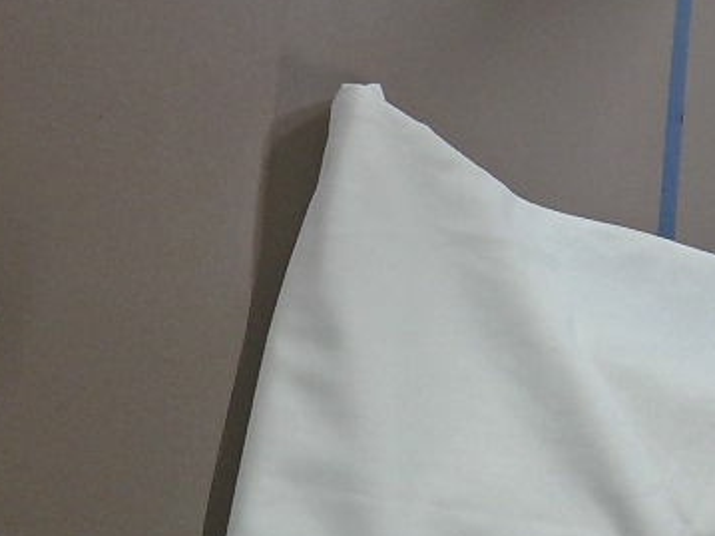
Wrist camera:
What's the z-distance of the spot at pixel [343, 6] from the camera?
(A) 0.69 meters
(B) 0.34 meters
(B)
Let me know the depth of the spot at pixel [357, 437].
(A) 0.19 meters
(B) 0.50 meters
(C) 0.31 meters
(C)
depth of the spot at pixel [307, 242]
(A) 0.13 meters
(B) 0.47 meters
(C) 0.20 meters
(D) 0.31 meters
(D)
Looking at this photo, what's the depth of the spot at pixel [64, 333]?
(A) 0.49 meters
(B) 0.26 meters
(C) 0.14 meters
(D) 0.90 meters
(B)
What's the range from the camera to the spot at pixel [696, 313]?
(A) 0.40 meters
(B) 1.74 meters
(C) 1.07 meters
(D) 0.66 meters
(A)
From this vantage point, how far off is the spot at pixel [387, 489]?
(A) 0.31 meters
(B) 0.03 meters
(C) 0.07 meters
(D) 0.14 meters
(A)
In this picture, how far from the camera is the spot at pixel [399, 299]?
(A) 0.20 meters
(B) 0.52 meters
(C) 0.33 meters
(C)
